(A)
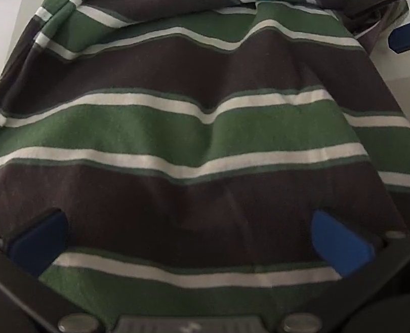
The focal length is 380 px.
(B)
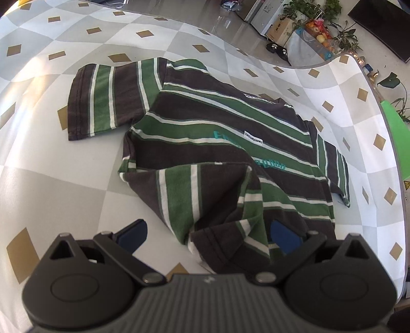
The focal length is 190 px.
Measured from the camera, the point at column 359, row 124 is 52.5 cm away.
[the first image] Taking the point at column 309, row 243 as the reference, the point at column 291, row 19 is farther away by 5.5 cm.
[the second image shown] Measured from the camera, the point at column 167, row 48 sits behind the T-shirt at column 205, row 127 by 13.8 cm.
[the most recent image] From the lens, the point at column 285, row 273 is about 6.2 cm away.
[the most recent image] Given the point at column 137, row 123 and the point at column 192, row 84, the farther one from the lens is the point at column 192, row 84.
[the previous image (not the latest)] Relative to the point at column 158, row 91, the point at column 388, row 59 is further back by 5.0 cm.
